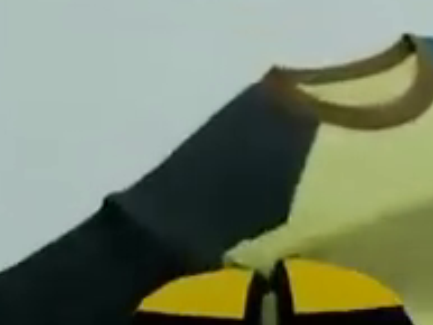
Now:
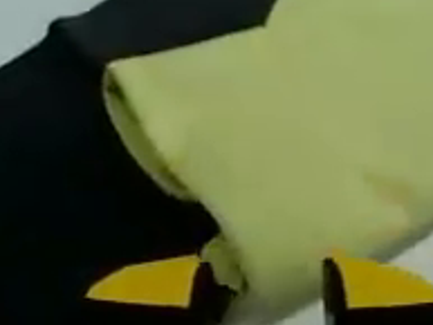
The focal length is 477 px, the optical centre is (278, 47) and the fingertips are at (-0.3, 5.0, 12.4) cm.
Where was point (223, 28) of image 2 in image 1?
[259, 200]
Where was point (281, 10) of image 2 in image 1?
[309, 176]
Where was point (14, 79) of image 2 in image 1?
[76, 250]
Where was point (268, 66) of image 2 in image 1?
[301, 238]
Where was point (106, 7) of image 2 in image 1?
[152, 180]
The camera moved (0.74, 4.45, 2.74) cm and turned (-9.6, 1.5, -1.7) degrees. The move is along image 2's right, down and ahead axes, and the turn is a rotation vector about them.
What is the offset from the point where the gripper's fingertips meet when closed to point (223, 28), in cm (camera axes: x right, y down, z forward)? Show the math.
Match in image 1: (259, 200)
Lens distortion: small
Corrected for the turn = (259, 200) rotated by (9.6, -1.5, 1.7) degrees = (244, 115)
Shift in y = 115 - 28 = 87 px
Pixels from centre = 115 - 47 = 68 px
Depth = (focal length * move down - pixels from centre * move ahead) / shift = (477 * 4.45 - 68 * 2.74) / 87 = (2122.65 - 186.32) / 87 = 1936.33 / 87 = 22.3 cm
Right of the camera = (x - centre x) * depth / focal length = (223 - 278) * 22.3 / 477 = -2.6 cm
Down from the camera = (y - centre y) * depth / focal length = (28 - 47) * 22.3 / 477 = -0.9 cm
From the fingertips = (right, down, depth) - fingertips = (-2.6, -0.9, 22.3) - (-0.3, 5.0, 12.4) = (-2.3, -5.9, 9.9) cm
Would the fingertips close on that exact spot? no
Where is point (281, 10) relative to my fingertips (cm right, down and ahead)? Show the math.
Match in image 1: (309, 176)
Lens distortion: small
Corrected for the turn = (309, 176) rotated by (9.6, -1.5, 1.7) degrees = (293, 94)
Shift in y = 94 - 10 = 84 px
Pixels from centre = 94 - 47 = 47 px
Depth = (focal length * move down - pixels from centre * move ahead) / shift = (477 * 4.45 - 47 * 2.74) / 84 = (2122.65 - 128.78) / 84 = 1993.87 / 84 = 23.7 cm
Right of the camera = (x - centre x) * depth / focal length = (281 - 278) * 23.7 / 477 = 0.1 cm
Down from the camera = (y - centre y) * depth / focal length = (10 - 47) * 23.7 / 477 = -1.8 cm
From the fingertips = (right, down, depth) - fingertips = (0.1, -1.8, 23.7) - (-0.3, 5.0, 12.4) = (0.4, -6.8, 11.3) cm
Would the fingertips close on that exact spot? no
